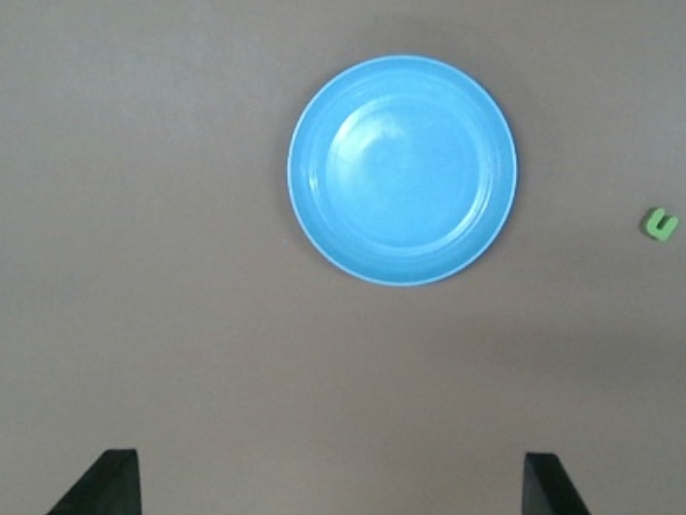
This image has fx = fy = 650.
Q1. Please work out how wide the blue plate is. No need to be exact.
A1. approx. 8 inches

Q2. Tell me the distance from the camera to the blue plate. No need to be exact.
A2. approx. 23 inches

